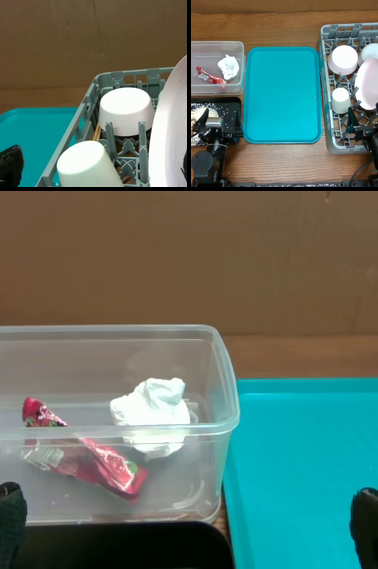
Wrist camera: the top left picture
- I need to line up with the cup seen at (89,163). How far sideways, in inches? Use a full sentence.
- Taken left-right from the claw, the cup seen at (89,163) is located 0.6 inches left.
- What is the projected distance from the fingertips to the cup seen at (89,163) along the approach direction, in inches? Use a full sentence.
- Moving straight along its axis, the tool tip reaches the level of the cup seen at (89,163) after 2.0 inches.
